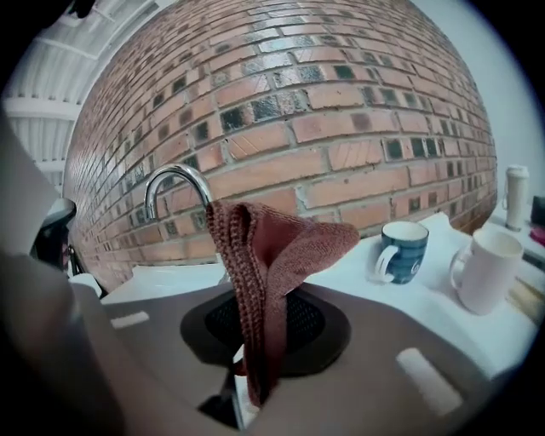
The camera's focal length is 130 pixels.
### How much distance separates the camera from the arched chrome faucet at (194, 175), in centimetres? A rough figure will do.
About 16 centimetres.

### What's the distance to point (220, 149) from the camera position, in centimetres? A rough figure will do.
About 23 centimetres.

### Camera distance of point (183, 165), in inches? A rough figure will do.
About 6 inches.

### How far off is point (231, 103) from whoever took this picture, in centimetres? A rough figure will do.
About 20 centimetres.

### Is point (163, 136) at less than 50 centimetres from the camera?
Yes.

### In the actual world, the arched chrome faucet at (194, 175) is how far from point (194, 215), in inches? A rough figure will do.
About 5 inches.

